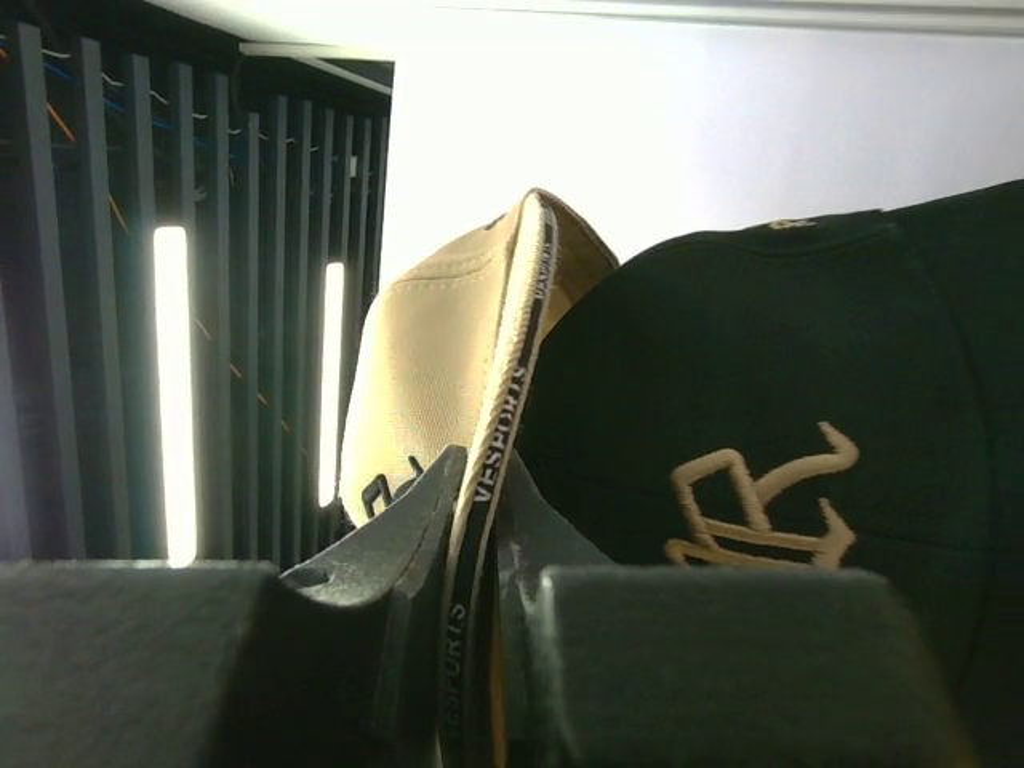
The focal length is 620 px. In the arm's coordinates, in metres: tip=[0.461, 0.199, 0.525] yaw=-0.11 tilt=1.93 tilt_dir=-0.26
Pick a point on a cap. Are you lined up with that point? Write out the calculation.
Cap: pixel (780, 392)
Going straight down, the gripper lands at: (1022, 619)
Error right in the image ≈ 0.043 m (as if seen from straight overhead; perspective puts the point's pixel left of the landing spot)
Error up in the image ≈ -0.007 m (as if seen from straight overhead; perspective puts the point's pixel above the landing spot)
Image right, in the arm's axes = (cos(yaw), sin(yaw)) = (cos(-0.11), sin(-0.11)) = (0.994, -0.110)
Image up, in the arm's axes = (-sin(yaw), cos(yaw)) = (0.110, 0.994)
Move = error right * image right + error up * image up = 0.043 * (0.994, -0.110) + (-0.007) * (0.110, 0.994) = (0.042, -0.012) m
Goal = tip + move = (0.461, 0.199) + (0.042, -0.012) = (0.503, 0.187) m
Distance to move = sqrt(0.042^2 + (-0.012)^2) = 0.044 m
Lined up (within 0.02 m)? 0.044 >= 0.02, so no
